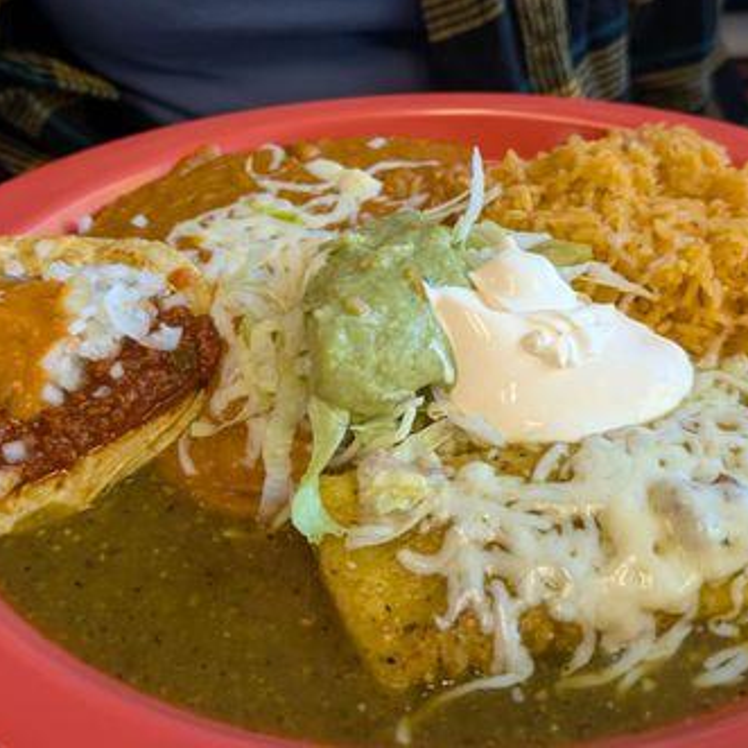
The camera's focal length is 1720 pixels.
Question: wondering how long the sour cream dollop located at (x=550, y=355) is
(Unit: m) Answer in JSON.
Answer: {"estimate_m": 0.061}

